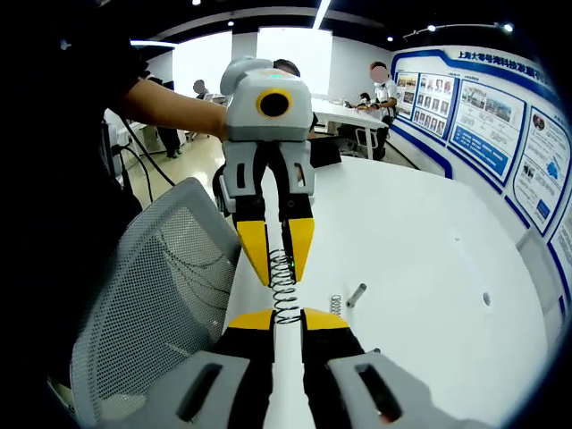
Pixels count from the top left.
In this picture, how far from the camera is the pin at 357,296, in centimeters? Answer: 24.8 centimeters
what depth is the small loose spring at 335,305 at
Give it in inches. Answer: 10.7 inches
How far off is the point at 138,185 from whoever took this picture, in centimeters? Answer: 200.2 centimeters
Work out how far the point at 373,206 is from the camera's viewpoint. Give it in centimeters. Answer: 48.5 centimeters
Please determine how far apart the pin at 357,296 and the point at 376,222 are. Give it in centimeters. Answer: 24.4 centimeters
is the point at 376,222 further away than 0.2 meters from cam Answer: yes
